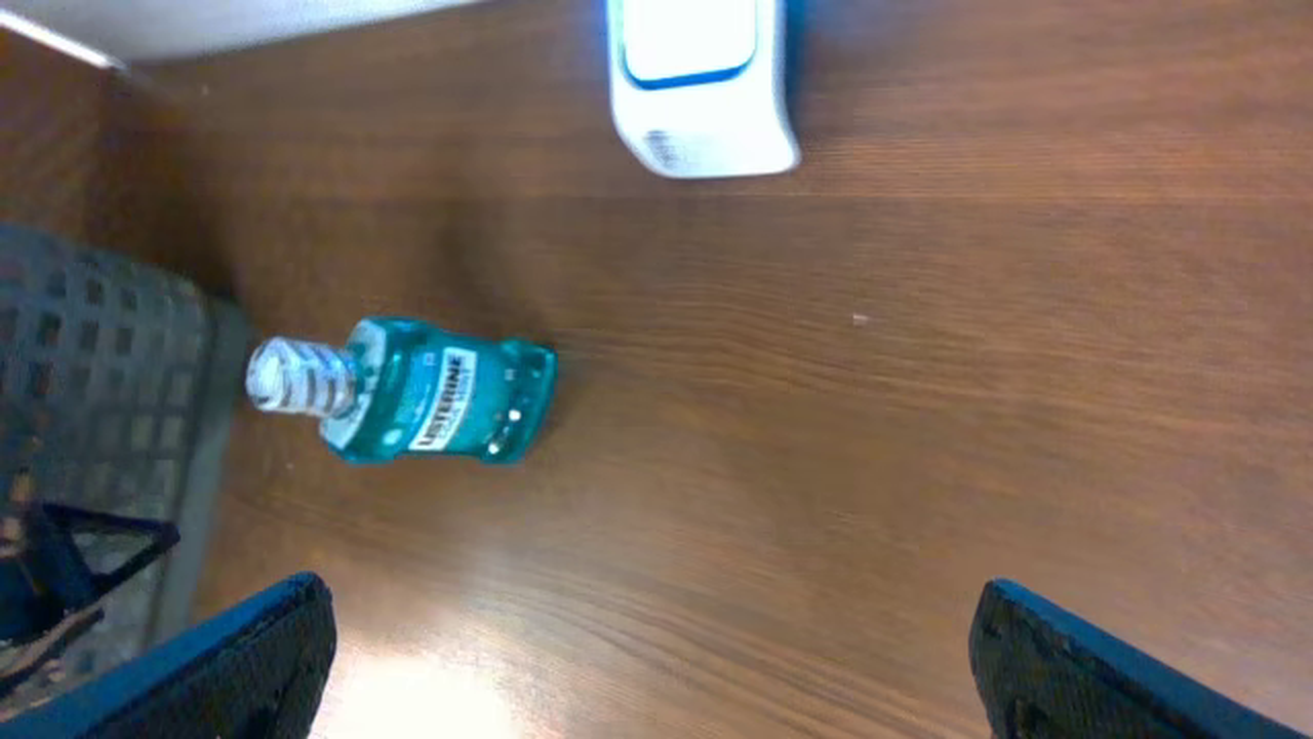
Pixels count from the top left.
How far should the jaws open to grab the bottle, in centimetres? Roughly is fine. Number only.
7

